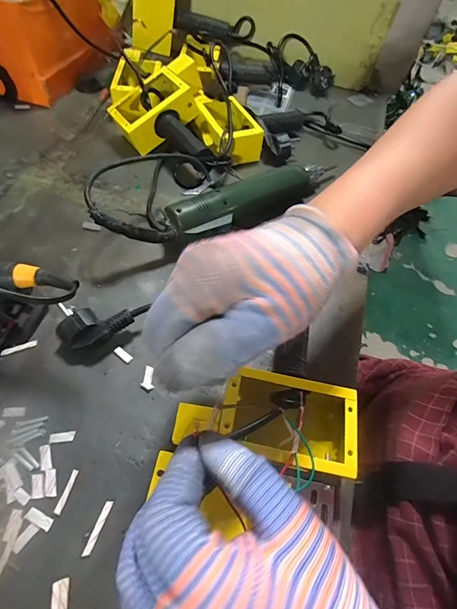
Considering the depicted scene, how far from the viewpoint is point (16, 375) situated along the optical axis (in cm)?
29.0

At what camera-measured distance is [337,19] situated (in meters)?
0.543

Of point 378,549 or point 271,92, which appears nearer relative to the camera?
point 378,549

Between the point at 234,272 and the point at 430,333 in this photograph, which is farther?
the point at 430,333

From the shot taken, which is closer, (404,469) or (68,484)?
(68,484)

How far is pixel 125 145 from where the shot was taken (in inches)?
18.65

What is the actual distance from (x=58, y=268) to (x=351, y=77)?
0.589 m

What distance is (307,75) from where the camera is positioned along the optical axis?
59.6 centimetres

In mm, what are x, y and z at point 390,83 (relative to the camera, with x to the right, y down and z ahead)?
(288, -393, 612)

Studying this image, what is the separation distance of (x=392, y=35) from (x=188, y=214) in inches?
19.17

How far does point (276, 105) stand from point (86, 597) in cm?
64.2

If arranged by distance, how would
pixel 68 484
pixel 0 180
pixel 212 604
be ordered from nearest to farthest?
1. pixel 212 604
2. pixel 68 484
3. pixel 0 180

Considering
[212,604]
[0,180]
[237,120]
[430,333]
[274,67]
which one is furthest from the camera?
[430,333]

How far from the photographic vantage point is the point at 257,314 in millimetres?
155

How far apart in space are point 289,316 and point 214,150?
0.368 meters

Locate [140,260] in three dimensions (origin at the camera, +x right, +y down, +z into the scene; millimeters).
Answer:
(-95, -47, 369)

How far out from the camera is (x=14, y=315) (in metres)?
0.317

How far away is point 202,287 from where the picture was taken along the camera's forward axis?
0.506ft

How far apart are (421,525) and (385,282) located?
3.922 ft

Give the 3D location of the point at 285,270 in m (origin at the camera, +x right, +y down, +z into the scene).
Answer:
(0.027, -0.016, 0.159)

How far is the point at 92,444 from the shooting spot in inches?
10.52

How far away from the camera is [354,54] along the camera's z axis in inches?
22.57

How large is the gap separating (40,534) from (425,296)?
145.8 centimetres
